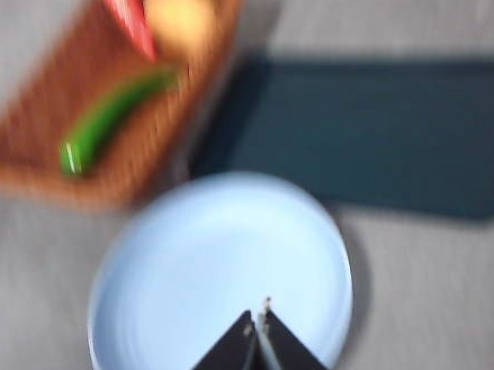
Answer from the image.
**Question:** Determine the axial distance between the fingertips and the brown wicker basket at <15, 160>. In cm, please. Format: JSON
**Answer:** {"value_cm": 36.1}

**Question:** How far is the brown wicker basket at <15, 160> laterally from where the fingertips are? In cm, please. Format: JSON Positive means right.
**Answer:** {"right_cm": -23.0}

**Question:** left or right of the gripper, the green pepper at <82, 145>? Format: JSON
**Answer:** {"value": "left"}

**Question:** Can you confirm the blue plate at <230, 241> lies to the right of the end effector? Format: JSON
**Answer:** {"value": false}

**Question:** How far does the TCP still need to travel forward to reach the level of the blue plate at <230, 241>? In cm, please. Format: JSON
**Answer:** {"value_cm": 26.3}

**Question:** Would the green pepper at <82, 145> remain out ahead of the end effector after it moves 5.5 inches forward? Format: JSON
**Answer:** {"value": true}

